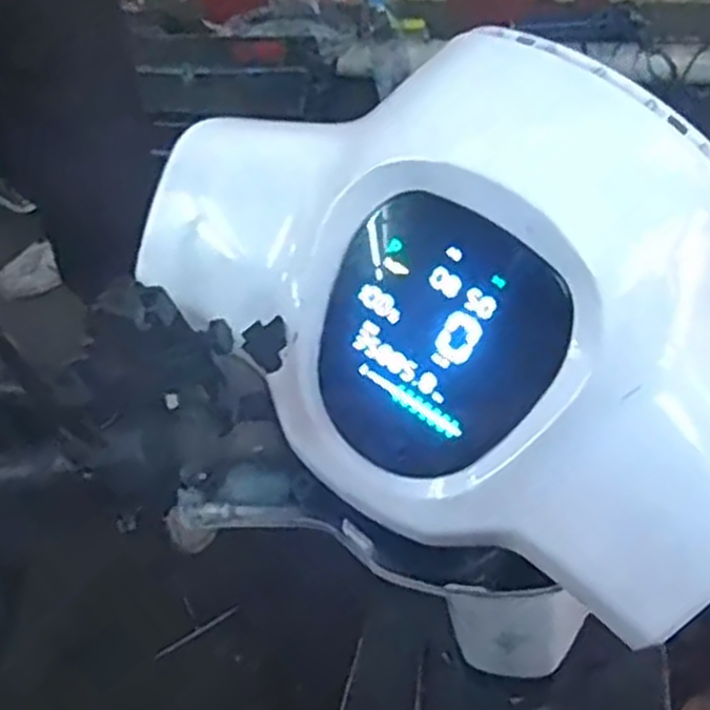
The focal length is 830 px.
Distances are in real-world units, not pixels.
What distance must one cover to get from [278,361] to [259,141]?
112mm

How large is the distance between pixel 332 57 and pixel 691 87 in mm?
787

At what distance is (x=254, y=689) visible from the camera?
53.92 inches

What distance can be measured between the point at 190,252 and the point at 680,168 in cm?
24.4

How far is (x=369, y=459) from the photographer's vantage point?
407 millimetres

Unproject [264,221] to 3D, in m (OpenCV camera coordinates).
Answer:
(-0.043, -0.067, 0.420)

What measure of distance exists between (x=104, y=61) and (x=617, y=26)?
3.610ft

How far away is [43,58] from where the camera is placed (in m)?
0.977

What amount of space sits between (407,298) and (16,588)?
43.40 inches

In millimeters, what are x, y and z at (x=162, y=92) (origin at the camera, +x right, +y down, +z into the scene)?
(-384, -545, 1763)

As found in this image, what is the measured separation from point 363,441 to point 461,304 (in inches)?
3.27

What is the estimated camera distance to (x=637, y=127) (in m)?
0.355

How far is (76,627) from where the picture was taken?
1.331 m

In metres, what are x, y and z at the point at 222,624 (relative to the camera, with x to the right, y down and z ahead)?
(-0.201, 0.426, 1.395)

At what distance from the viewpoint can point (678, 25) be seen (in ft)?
5.431

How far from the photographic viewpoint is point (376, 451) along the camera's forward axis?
0.406 meters

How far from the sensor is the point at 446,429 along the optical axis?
39.1cm

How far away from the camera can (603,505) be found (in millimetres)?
371
